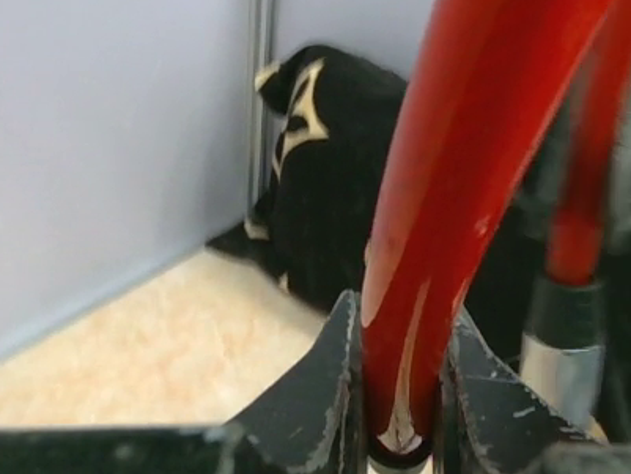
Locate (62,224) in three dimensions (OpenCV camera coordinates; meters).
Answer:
(-0.286, -0.015, 0.820)

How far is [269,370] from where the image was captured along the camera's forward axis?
0.79 m

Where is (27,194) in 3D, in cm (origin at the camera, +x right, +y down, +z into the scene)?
(-30.3, -4.6, 76.7)

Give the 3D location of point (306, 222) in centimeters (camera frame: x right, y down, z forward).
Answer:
(-0.9, -1.8, 85.0)

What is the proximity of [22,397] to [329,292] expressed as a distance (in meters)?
0.35

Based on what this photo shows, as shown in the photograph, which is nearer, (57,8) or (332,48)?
(57,8)

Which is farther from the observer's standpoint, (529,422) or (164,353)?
(164,353)

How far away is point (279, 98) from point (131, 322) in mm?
337

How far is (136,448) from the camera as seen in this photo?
0.04 m

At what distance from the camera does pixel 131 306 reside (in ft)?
2.88

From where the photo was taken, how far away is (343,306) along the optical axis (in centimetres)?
13.1

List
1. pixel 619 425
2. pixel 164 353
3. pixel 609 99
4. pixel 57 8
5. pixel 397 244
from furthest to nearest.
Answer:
pixel 164 353 → pixel 57 8 → pixel 619 425 → pixel 609 99 → pixel 397 244

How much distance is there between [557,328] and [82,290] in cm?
75.6

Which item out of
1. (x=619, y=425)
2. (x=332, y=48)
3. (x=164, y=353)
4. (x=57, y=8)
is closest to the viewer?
(x=619, y=425)

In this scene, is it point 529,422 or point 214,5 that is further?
point 214,5

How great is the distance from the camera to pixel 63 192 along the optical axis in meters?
0.81

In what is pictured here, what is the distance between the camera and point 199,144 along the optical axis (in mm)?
971

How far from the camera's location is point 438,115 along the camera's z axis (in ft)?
0.24

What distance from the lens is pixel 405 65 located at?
2.946 feet

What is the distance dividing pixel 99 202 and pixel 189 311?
0.557ft

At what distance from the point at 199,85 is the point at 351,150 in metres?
0.26

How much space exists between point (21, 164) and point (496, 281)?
511 mm

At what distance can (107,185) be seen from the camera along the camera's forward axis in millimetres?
858
